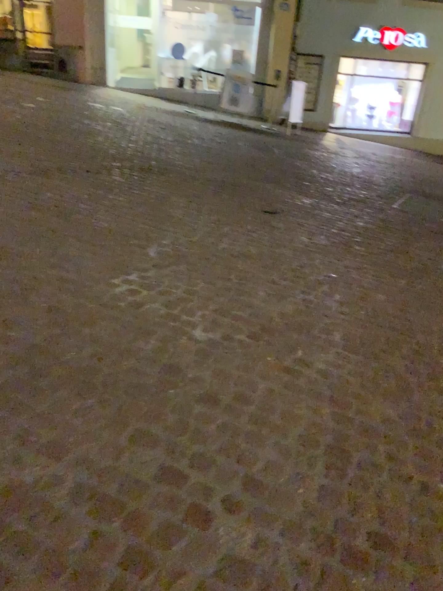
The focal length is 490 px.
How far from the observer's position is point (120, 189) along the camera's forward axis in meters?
4.47

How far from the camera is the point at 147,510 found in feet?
4.78

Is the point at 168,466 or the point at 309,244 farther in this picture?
the point at 309,244

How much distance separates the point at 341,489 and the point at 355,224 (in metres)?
3.62

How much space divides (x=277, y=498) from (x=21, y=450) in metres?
0.85

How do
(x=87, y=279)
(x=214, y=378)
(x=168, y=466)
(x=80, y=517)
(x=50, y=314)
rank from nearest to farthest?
1. (x=80, y=517)
2. (x=168, y=466)
3. (x=214, y=378)
4. (x=50, y=314)
5. (x=87, y=279)

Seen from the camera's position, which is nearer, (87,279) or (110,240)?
(87,279)

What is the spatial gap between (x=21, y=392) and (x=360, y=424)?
134 centimetres

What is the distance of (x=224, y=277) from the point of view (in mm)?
3098

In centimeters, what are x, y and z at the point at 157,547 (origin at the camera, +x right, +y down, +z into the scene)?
(-18, 72, 136)

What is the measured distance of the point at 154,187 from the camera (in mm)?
4746

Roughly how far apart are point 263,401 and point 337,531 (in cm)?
61

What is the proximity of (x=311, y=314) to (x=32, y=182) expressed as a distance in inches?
109

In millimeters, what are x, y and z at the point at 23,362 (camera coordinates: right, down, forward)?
(-805, 299, 1988)

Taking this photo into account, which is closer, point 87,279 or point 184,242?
point 87,279

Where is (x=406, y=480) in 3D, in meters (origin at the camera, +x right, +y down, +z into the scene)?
(0.67, 0.69, 1.75)

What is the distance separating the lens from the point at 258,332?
2.53 meters

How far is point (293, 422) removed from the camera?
6.33ft

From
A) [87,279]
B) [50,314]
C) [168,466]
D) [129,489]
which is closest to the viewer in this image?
[129,489]

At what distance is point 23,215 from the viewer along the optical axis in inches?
138

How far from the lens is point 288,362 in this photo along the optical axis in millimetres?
2314

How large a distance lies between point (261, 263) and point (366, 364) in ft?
4.08

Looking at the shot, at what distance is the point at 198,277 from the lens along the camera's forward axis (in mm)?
3027
